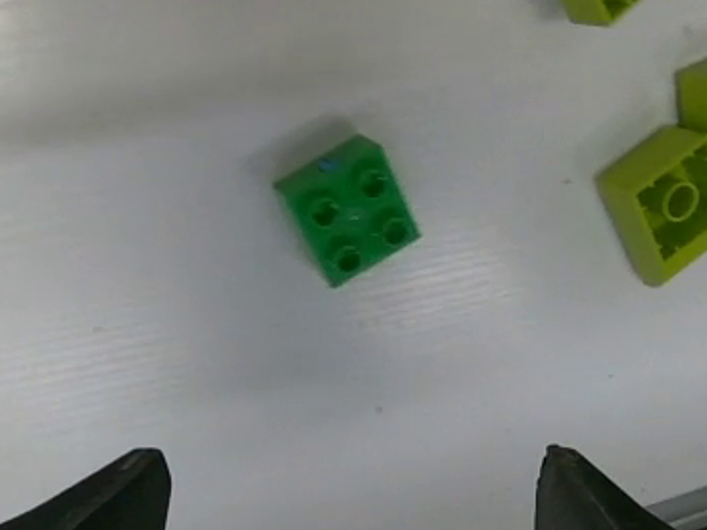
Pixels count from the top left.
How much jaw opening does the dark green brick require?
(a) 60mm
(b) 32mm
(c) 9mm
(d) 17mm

b

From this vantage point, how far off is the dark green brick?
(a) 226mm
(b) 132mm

a

